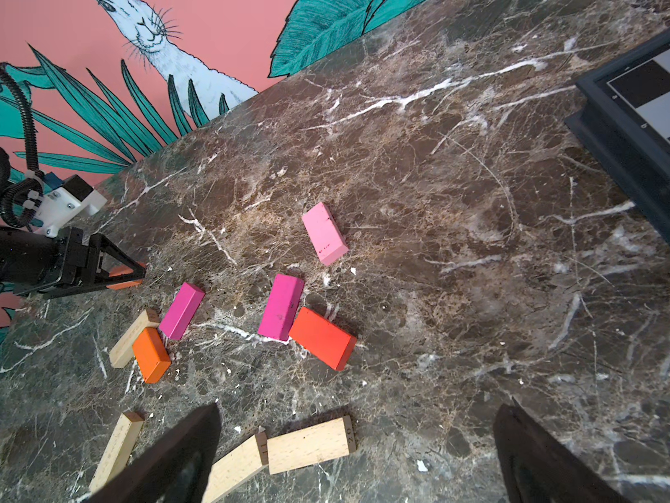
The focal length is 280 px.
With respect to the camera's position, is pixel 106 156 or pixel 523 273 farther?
pixel 106 156

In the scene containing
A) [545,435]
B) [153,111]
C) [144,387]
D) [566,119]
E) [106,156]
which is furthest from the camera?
[106,156]

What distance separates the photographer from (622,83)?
0.19m

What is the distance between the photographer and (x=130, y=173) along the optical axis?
0.59 metres

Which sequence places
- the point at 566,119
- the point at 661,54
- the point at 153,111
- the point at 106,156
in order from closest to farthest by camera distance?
the point at 661,54 < the point at 566,119 < the point at 153,111 < the point at 106,156

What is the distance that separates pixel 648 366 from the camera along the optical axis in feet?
0.52

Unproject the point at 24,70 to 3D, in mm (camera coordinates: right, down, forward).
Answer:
(-482, -263, 481)

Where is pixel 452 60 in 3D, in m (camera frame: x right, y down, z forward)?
(0.133, -0.199, 0.312)

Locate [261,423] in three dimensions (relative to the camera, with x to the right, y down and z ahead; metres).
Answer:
(-0.068, 0.152, 0.269)

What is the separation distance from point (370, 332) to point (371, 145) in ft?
0.64

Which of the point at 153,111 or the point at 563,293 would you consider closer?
the point at 563,293

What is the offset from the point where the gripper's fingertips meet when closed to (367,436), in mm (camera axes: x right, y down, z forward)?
(19, 86, 127)

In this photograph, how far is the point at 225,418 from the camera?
0.952 feet

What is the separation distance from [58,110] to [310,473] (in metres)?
0.69

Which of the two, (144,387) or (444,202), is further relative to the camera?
(144,387)

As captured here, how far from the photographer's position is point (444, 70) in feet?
1.02

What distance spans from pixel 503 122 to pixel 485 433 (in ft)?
0.82

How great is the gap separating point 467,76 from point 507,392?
0.29 meters

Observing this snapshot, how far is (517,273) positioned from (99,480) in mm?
470

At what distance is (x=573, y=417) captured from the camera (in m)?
0.17

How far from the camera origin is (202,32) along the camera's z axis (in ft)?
1.44

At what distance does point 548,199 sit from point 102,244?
0.51m

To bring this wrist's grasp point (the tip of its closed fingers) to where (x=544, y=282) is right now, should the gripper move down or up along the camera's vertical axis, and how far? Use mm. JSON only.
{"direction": "up", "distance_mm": 31}

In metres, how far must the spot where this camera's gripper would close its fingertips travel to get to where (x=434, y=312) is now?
0.16

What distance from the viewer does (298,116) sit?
1.329 feet

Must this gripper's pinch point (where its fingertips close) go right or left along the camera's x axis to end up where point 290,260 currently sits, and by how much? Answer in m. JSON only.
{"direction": "left", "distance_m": 0.057}

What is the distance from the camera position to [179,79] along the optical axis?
49.5cm
